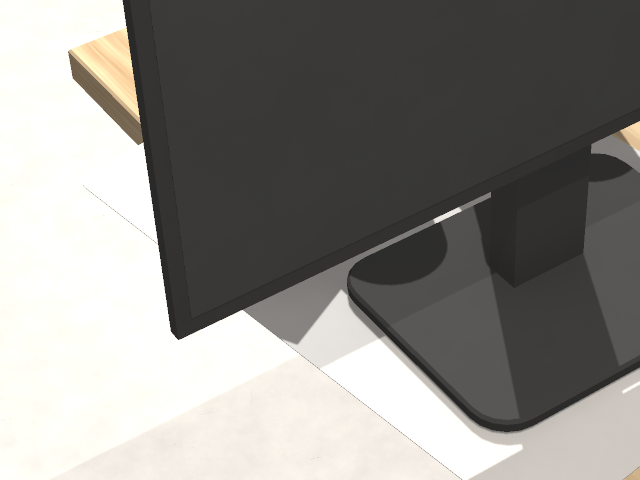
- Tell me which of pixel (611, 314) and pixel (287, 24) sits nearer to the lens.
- pixel (287, 24)
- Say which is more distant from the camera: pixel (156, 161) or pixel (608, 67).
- pixel (608, 67)
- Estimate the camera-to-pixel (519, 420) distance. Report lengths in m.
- 0.957 m
